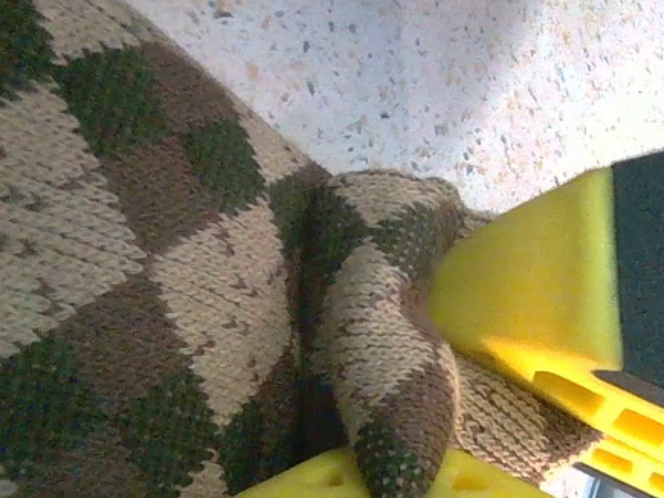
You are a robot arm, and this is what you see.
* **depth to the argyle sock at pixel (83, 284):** 8.3 centimetres.
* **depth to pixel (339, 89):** 12.8 centimetres.
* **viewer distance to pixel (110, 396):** 8.4 centimetres.
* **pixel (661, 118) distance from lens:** 28.6 centimetres.
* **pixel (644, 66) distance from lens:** 27.6 centimetres.
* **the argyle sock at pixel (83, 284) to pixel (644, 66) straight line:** 28.3 centimetres.
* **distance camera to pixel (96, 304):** 8.4 centimetres.
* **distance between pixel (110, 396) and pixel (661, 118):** 29.4 centimetres.
